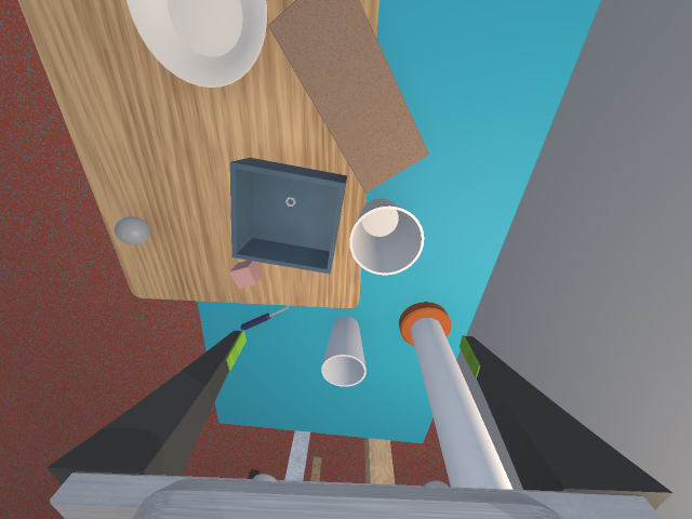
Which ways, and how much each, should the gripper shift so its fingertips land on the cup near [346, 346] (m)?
0.009 left, 0.212 down, 0.214 forward
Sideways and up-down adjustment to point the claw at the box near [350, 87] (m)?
0.005 left, 0.124 up
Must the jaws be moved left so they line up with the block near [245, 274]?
yes
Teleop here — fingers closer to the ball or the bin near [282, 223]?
bin
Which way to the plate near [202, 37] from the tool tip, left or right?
left
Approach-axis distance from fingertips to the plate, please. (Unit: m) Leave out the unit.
0.291
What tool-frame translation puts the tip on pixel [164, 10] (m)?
0.216 left, 0.209 up, 0.289 forward
